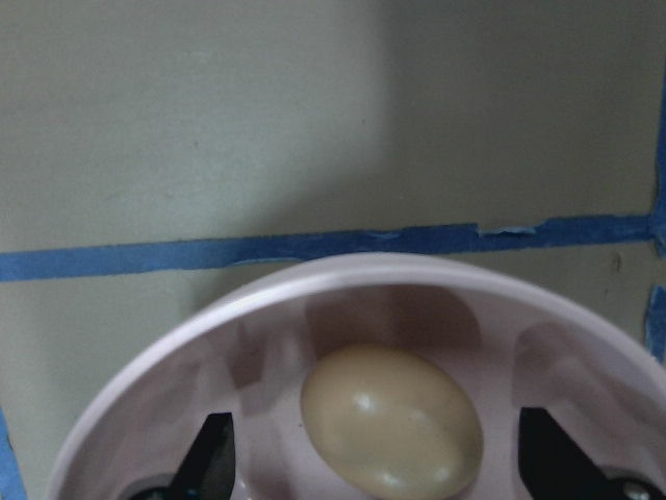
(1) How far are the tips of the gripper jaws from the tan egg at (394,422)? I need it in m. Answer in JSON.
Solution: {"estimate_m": 0.027}
